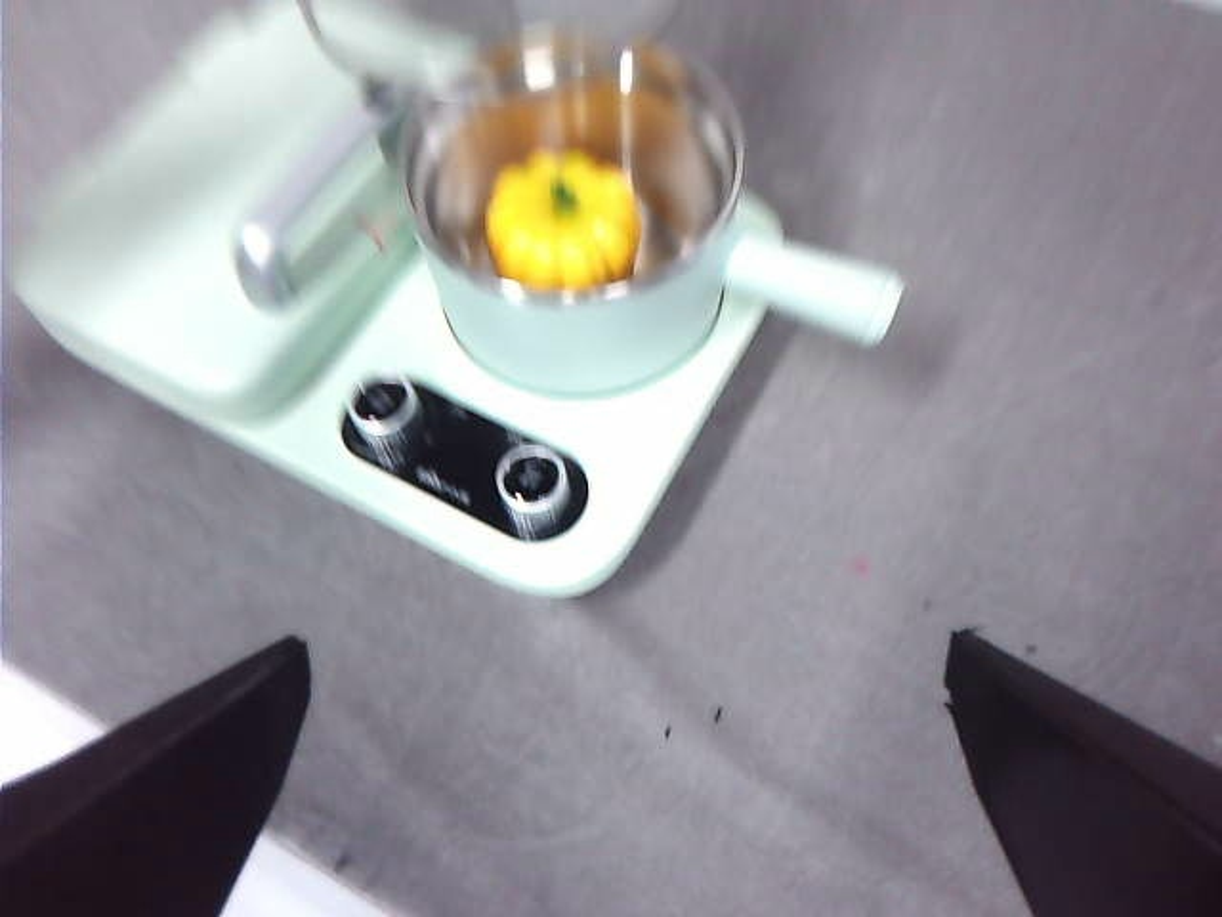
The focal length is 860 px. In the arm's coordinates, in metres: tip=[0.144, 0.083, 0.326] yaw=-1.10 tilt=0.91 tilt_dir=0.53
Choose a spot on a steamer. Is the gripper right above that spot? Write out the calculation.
Steamer: pixel (573, 341)
Where the gripper would land: (672, 870)
Error right in the image ≈ -0.038 m
Error up in the image ≈ 0.207 m
Image right, in the arm's axes = (cos(yaw), sin(yaw)) = (cos(-1.10), sin(-1.10)) = (0.454, -0.891)
Image up, in the arm's axes = (-sin(yaw), cos(yaw)) = (0.891, 0.454)
Move = error right × image right + error up × image up = -0.038 × (0.454, -0.891) + 0.207 × (0.891, 0.454) = (0.167, 0.128) m
Goal = tip + move = (0.144, 0.083) + (0.167, 0.128) = (0.311, 0.211) m
Length of the move = √(0.167² + 0.128²) = 0.210 m
Lined up (within 0.02 m)? 0.210 ≥ 0.02, so no
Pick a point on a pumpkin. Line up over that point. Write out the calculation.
Pumpkin: pixel (562, 216)
Where the gripper would land: (672, 870)
Error right in the image ≈ -0.045 m
Error up in the image ≈ 0.281 m
Image right, in the arm's axes = (cos(yaw), sin(yaw)) = (cos(-1.10), sin(-1.10)) = (0.454, -0.891)
Image up, in the arm's axes = (-sin(yaw), cos(yaw)) = (0.891, 0.454)
Move = error right × image right + error up × image up = -0.045 × (0.454, -0.891) + 0.281 × (0.891, 0.454) = (0.230, 0.168) m
Goal = tip + move = (0.144, 0.083) + (0.230, 0.168) = (0.374, 0.251) m
Length of the move = √(0.230² + 0.168²) = 0.285 m
Lined up to begin with (within 0.02 m)? 0.285 ≥ 0.02, so no
